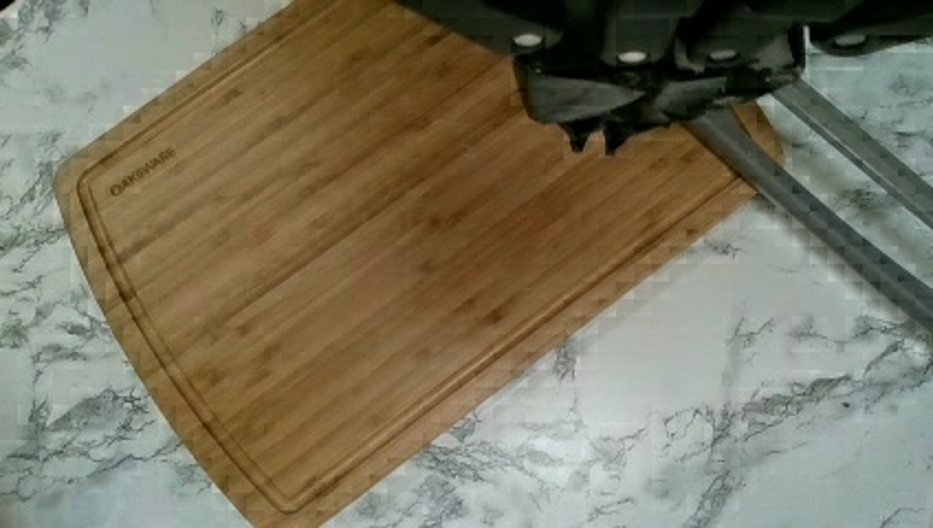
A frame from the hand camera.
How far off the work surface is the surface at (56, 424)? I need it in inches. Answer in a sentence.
Measured up from the work surface, the surface at (56, 424) is at 0 inches.
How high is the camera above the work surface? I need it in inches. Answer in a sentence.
The camera is 17 inches above the work surface.
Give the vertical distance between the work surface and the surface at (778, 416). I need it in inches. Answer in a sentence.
Relative to the work surface, the height of the surface at (778, 416) is 0 inches.
